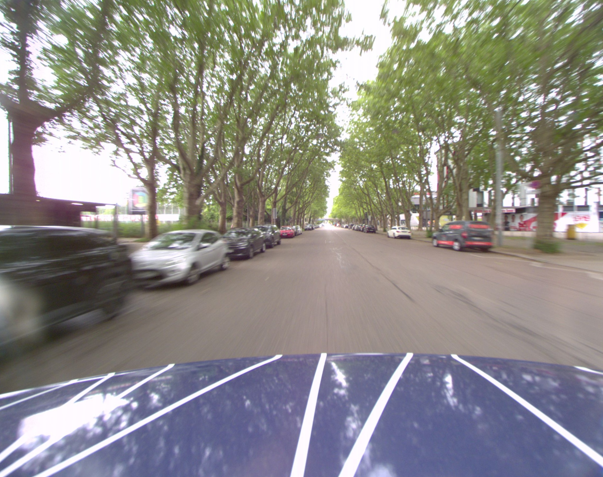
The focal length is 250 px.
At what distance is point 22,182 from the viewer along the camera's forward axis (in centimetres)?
626

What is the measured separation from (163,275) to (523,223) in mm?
58695

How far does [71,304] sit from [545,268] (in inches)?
535

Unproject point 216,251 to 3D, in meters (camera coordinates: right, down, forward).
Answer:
(-2.76, 0.43, 8.79)

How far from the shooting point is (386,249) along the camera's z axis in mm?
15532

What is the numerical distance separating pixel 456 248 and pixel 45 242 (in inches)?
633

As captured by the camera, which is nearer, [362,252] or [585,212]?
[362,252]

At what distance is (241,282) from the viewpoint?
812 cm

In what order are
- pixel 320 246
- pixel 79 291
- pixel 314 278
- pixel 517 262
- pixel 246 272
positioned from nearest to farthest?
pixel 79 291, pixel 314 278, pixel 246 272, pixel 517 262, pixel 320 246

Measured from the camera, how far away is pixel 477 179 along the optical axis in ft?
121

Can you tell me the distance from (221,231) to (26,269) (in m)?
32.4

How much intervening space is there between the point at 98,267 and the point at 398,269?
8.09 meters

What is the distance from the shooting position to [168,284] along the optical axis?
22.1ft

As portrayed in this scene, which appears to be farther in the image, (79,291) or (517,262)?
(517,262)

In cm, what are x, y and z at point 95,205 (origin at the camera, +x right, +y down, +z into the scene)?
(-1849, -306, 2486)

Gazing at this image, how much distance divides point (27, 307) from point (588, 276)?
13.5 meters

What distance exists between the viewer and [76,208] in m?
23.2

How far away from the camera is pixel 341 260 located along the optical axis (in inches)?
445

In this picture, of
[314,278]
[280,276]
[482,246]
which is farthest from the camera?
[482,246]

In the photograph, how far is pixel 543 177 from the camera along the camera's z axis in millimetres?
11370

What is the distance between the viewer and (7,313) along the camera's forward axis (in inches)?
131

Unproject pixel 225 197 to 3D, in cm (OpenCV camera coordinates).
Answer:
(-1018, -566, 3573)
